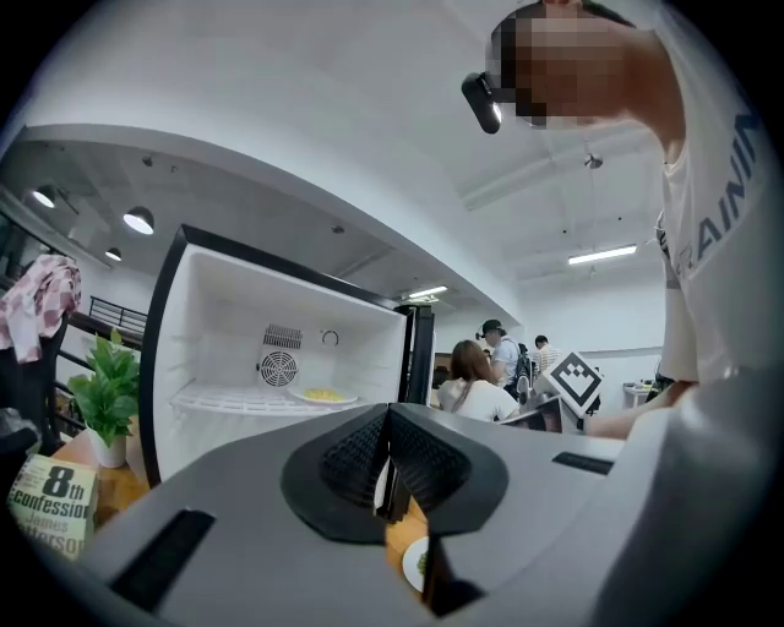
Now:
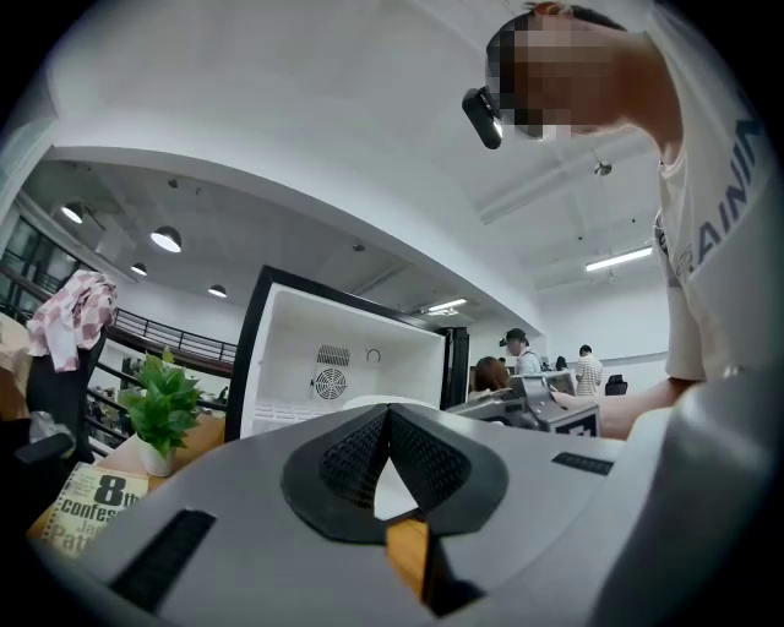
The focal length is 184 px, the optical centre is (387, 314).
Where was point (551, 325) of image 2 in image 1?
[530, 316]
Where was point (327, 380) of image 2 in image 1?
[274, 364]
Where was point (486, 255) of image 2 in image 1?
[469, 242]
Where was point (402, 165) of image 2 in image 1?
[386, 145]
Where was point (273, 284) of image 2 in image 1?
[189, 245]
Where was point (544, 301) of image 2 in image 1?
[525, 293]
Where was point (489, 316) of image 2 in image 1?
[470, 305]
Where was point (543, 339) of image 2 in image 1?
[521, 329]
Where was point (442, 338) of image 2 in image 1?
[404, 318]
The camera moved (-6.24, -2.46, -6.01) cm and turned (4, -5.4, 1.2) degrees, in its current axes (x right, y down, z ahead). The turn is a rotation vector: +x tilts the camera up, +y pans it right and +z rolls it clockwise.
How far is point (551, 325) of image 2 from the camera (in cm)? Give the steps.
Same point in image 1: (530, 316)
Lens distortion: too large to triangulate
Estimated depth ≈ 331.9 cm
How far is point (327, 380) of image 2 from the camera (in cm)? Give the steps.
Same point in image 1: (274, 364)
Lens distortion: too large to triangulate
Estimated depth ≈ 44.5 cm
